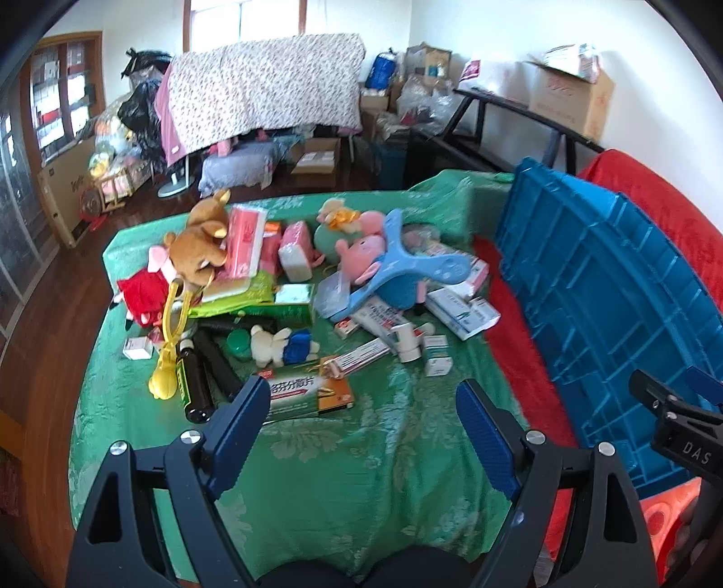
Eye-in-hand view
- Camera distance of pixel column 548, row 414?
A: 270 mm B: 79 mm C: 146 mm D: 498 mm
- A
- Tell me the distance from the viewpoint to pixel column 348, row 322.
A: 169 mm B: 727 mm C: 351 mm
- C
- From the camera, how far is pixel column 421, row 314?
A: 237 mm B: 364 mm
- B
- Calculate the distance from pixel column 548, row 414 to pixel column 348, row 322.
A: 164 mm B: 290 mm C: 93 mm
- B
